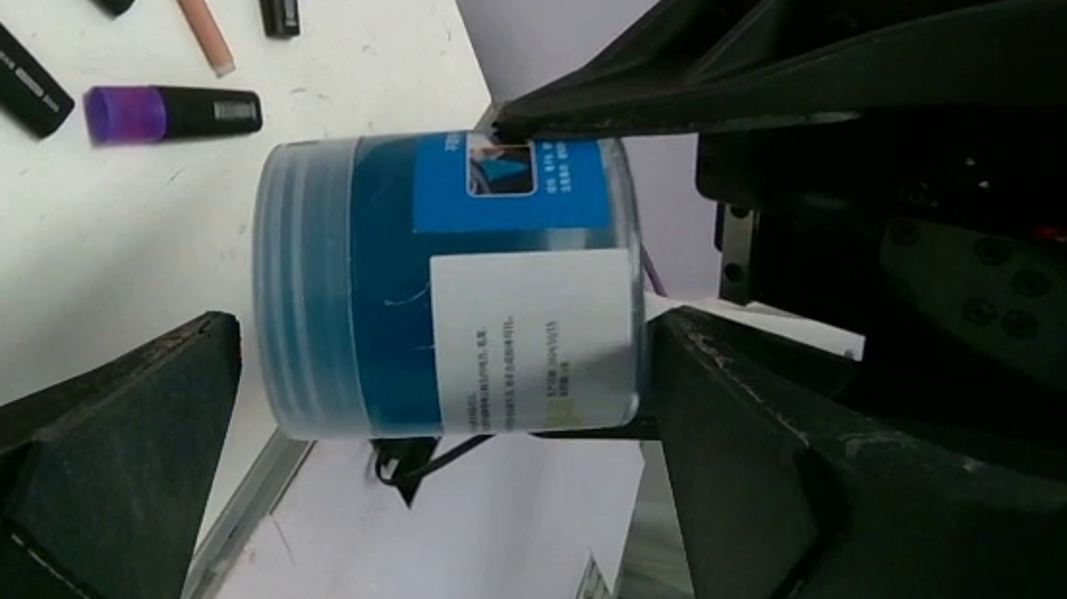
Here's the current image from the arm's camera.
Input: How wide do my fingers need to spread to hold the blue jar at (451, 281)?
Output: 7.0cm
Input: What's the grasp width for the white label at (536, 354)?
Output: 3.5cm or so.
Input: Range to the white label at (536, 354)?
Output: That's 13.8cm.
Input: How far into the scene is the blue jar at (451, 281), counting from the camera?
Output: Roughly 13.5cm.
